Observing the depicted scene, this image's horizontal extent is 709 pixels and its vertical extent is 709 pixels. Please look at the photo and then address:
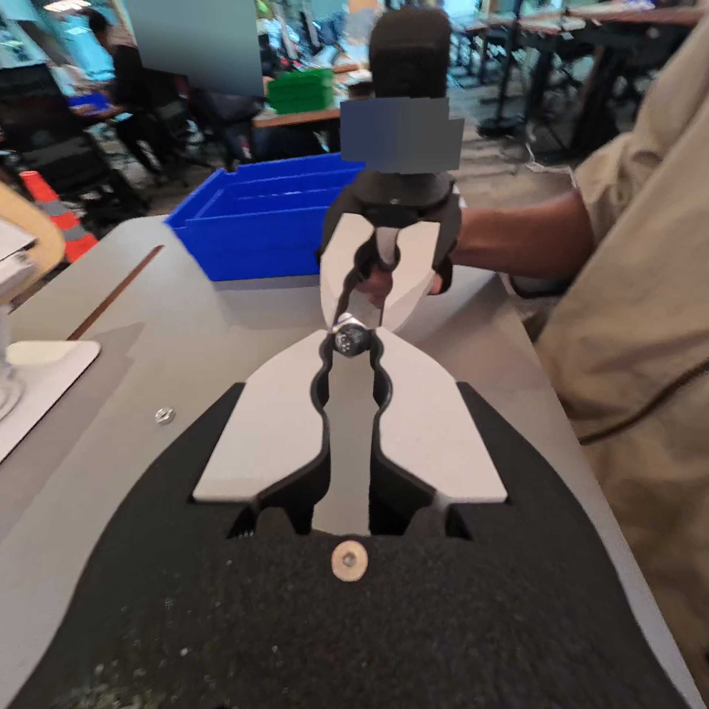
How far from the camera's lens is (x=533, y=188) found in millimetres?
2179

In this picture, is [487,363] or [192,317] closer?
[487,363]

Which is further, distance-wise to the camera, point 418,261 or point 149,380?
point 149,380

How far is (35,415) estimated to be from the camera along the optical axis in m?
0.324

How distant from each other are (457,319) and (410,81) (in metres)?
0.233

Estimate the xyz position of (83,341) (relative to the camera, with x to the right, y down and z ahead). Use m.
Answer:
(-0.373, -0.018, 0.409)

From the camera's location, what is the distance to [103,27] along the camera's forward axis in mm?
2586

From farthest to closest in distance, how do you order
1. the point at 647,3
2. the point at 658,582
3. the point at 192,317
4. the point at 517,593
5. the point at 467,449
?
the point at 647,3 → the point at 192,317 → the point at 658,582 → the point at 467,449 → the point at 517,593

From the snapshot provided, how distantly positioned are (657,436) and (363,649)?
0.326 meters

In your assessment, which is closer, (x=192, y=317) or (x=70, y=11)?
(x=192, y=317)

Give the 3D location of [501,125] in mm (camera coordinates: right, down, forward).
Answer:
(1468, -2283, 2968)

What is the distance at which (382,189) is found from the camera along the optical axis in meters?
0.220

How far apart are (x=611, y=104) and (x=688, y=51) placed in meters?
3.677

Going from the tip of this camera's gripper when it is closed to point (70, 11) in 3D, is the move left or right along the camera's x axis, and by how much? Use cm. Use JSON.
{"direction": "left", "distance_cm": 271.5}

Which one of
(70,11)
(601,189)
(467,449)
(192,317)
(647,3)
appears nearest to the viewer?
(467,449)

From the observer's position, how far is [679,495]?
0.742 ft

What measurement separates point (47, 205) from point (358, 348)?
77.69 inches

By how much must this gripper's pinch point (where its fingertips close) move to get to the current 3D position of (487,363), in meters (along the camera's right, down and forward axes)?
(0.137, 0.019, 0.160)

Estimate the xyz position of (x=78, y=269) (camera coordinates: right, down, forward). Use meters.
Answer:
(-0.521, -0.161, 0.562)

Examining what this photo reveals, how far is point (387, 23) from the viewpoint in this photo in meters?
0.154

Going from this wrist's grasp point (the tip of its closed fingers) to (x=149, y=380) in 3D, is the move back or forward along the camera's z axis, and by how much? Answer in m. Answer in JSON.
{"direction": "forward", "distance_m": 0.202}

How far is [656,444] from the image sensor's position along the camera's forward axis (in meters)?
0.247

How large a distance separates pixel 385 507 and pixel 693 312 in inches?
10.58

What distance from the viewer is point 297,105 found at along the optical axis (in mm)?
1421

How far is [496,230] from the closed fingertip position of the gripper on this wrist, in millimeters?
280

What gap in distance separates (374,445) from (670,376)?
0.965ft

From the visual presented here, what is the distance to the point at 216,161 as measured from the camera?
3.661 meters
